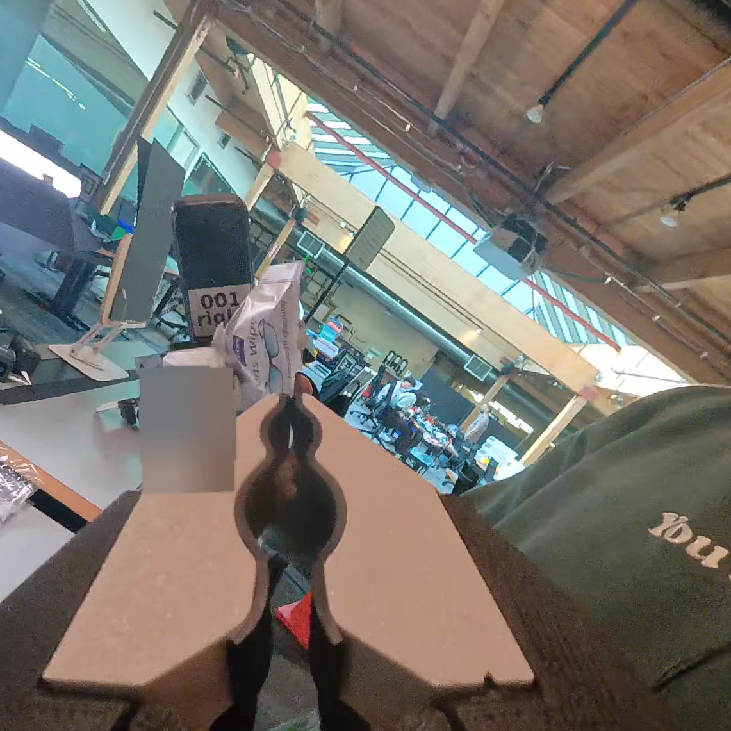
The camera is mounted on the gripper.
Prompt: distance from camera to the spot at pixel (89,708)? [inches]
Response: about 2.0 inches

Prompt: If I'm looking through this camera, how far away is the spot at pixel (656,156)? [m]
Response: about 4.229 meters

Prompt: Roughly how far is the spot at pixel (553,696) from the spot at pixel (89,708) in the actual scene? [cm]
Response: about 5.6 centimeters

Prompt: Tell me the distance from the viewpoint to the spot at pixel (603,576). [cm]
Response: about 27.6 centimeters

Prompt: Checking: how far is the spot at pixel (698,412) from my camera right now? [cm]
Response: about 37.7 centimeters

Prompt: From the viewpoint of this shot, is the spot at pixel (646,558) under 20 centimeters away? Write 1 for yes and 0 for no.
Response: 0

